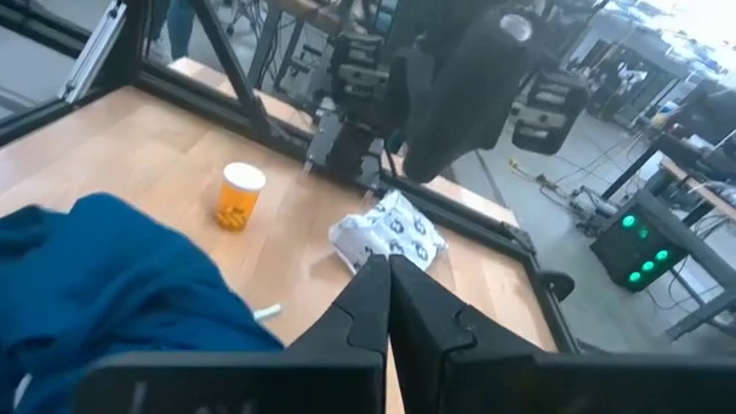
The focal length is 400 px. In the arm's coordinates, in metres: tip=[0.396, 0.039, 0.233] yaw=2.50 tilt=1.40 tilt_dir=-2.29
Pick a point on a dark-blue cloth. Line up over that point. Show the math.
Dark-blue cloth: at (90, 285)
Where the gripper would land: below the picture
Gap right in the picture ≈ -0.116 m
Gap up in the picture ≈ 0.100 m
Picture right, in the arm's axes = (cos(yaw), sin(yaw)) = (cos(2.50), sin(2.50)) = (-0.801, 0.598)
Picture up, in the arm's axes = (-sin(yaw), cos(yaw)) = (-0.598, -0.801)
Move = gap right * picture right + gap up * picture up = -0.116 * (-0.801, 0.598) + 0.100 * (-0.598, -0.801) = (0.033, -0.149) m
Target = tip + move = (0.396, 0.039) + (0.033, -0.149) = (0.429, -0.110) m
Distance to move = sqrt(0.033^2 + (-0.149)^2) = 0.153 m
Lined up already (within 0.02 m)? 0.153 >= 0.02, so no
